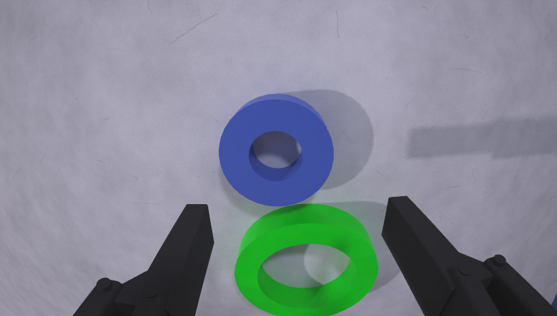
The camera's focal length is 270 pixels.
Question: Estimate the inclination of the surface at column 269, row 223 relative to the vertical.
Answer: About 0°

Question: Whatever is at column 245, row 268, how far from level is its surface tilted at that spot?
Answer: About 0°

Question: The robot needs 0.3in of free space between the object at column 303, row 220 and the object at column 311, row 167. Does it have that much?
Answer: Yes

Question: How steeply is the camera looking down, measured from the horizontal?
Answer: About 67°

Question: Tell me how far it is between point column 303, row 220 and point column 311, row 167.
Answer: About 1.5in

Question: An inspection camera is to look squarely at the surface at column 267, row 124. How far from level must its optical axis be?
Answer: About 90°

